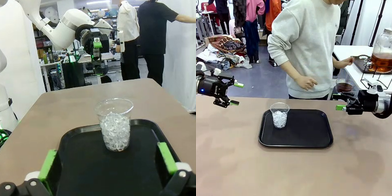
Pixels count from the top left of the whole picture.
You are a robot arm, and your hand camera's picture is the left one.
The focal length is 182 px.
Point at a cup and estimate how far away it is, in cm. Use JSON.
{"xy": [115, 124], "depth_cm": 37.2}
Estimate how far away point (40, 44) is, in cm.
533.5
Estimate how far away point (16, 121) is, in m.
0.850
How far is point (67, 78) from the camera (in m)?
3.005
